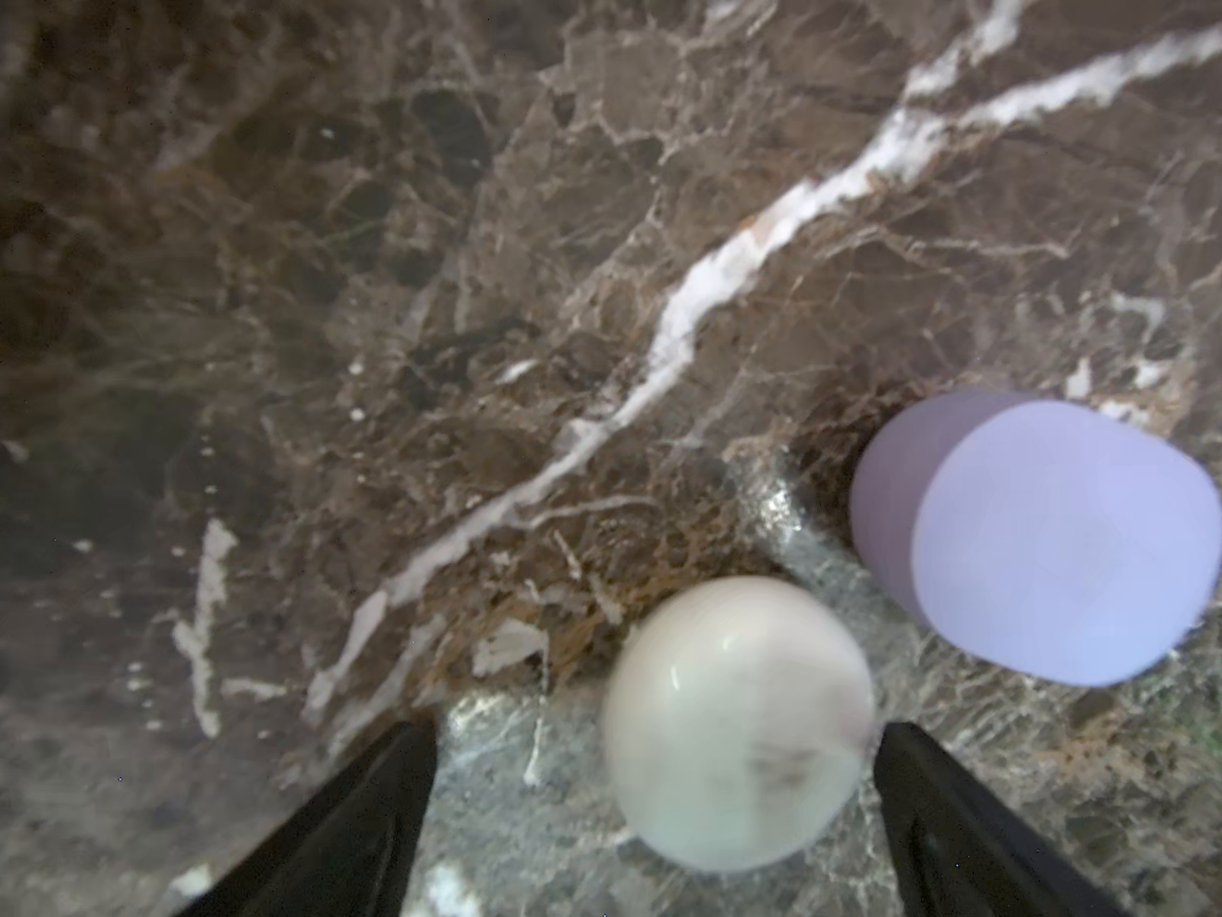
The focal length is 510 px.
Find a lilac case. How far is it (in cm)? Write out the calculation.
Location: (1039, 540)
Edge pixels: (988, 660), (1080, 405)
Size in the image = √((1080 - 988)² + (660 - 405)²) = 271 px
Actual size ≈ 4.0 cm
Depth = focal length × actual size / size in the image = 510 × 4.0 / 271 = 7.5 cm
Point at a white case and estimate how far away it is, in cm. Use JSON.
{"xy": [734, 722], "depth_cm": 8.3}
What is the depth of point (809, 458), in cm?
9.8
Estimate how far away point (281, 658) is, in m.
0.090
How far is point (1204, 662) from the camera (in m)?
0.125
